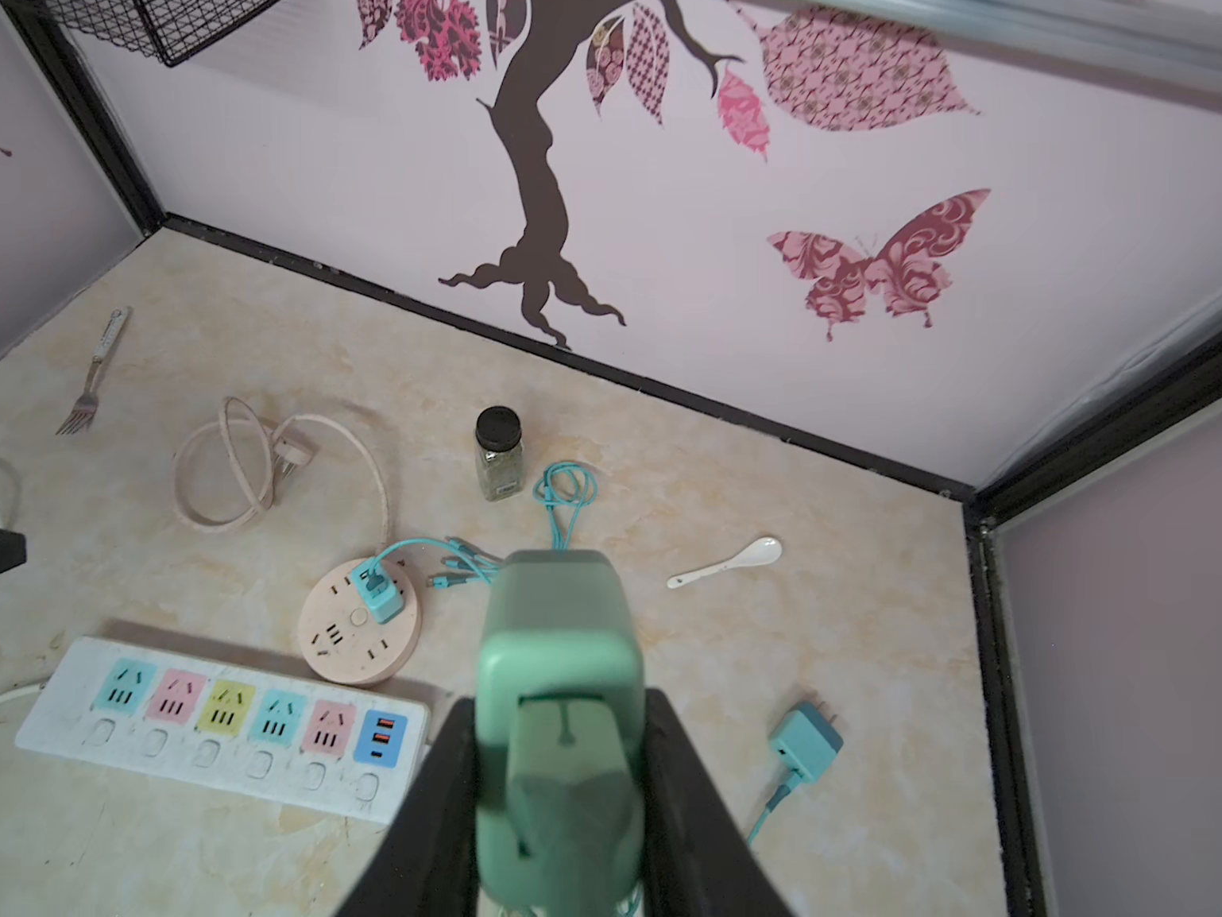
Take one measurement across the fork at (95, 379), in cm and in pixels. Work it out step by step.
True size: about 16.5 cm
Opposite edges: (70, 434), (130, 308)
Apparent size = sqrt((130 - 70)^2 + (434 - 308)^2) = 140 px
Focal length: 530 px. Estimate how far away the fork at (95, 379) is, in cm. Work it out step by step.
Depth = focal length * true size / apparent size = 530 * 16.5 / 140 = 62.5 cm
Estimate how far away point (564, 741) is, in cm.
7.2
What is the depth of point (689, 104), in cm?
47.3
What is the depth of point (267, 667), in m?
0.469
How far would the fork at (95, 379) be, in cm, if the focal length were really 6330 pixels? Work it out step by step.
Depth = focal length * true size / apparent size = 6330 * 16.5 / 140 = 746.0 cm
